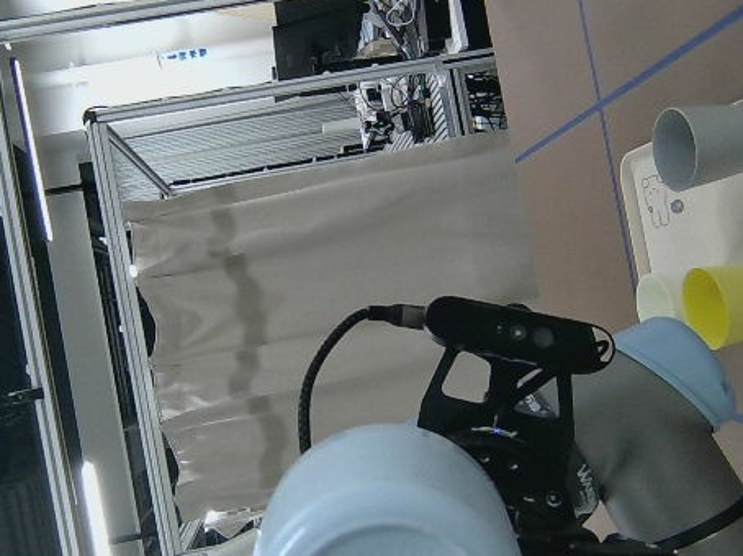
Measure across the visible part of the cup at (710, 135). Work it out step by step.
True size ≈ 6.5 cm
Edges: (708, 106), (715, 180)
Size in the image = √((715 - 708)² + (180 - 106)²) = 74 px
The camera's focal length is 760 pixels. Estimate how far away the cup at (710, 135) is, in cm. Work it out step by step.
Depth = focal length × true size / size in the image = 760 × 6.5 / 74 = 66.8 cm
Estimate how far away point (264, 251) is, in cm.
195.8
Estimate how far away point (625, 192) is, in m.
0.974
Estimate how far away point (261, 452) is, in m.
1.966
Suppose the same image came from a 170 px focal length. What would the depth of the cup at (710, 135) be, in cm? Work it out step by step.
Depth = focal length × true size / size in the image = 170 × 6.5 / 74 = 14.9 cm
